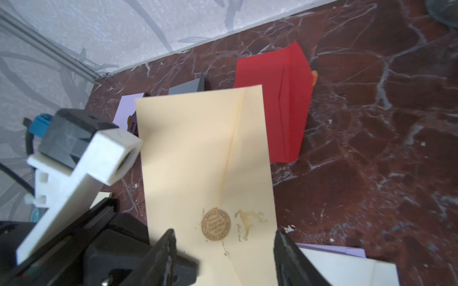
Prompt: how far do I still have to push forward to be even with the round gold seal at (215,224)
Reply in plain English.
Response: The forward offset of the round gold seal at (215,224) from the gripper's fingertips along the approach axis is 32 mm.

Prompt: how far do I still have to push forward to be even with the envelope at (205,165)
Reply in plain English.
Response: The forward offset of the envelope at (205,165) from the gripper's fingertips along the approach axis is 54 mm.

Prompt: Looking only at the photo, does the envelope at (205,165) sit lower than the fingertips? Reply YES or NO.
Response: NO.

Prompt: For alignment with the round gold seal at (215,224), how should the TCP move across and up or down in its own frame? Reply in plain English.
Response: To center the round gold seal at (215,224) on the tool axis, the gripper moves 8 mm to the left and 32 mm down.

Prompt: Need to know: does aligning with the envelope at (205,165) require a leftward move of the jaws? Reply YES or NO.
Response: YES

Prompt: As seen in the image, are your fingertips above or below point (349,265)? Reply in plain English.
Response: The fingertips appear above point (349,265) in the image.

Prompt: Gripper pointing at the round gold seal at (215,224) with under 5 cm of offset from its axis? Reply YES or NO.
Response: YES

